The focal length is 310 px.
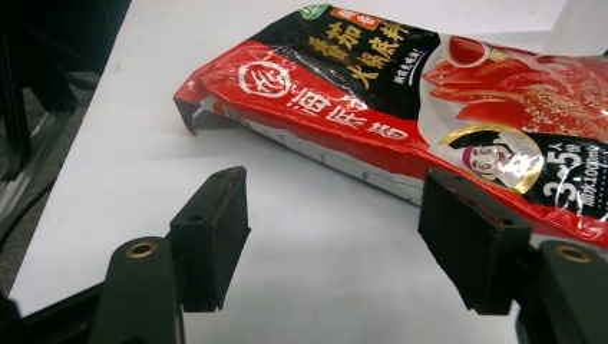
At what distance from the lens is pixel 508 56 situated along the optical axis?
168 millimetres

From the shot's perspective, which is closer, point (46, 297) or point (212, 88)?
point (46, 297)

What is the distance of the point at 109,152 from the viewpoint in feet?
0.53

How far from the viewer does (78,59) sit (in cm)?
114.4

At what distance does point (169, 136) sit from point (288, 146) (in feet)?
0.22

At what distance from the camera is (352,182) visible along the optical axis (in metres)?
0.15

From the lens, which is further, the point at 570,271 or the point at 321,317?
the point at 321,317

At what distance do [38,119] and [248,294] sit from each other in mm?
1424

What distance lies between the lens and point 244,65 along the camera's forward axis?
0.16 m

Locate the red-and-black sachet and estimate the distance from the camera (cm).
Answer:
(400, 101), 16.4 cm

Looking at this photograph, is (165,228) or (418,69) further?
(418,69)

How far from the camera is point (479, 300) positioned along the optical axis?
7.2cm

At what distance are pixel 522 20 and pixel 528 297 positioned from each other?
0.33 m

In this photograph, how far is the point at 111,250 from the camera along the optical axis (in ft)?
0.41

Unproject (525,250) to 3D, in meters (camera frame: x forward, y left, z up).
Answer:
(0.067, -0.048, -0.017)

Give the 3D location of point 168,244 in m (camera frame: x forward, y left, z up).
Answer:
(0.065, 0.029, -0.015)

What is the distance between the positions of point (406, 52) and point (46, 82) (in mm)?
1350

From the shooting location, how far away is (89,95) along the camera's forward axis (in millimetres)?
1221
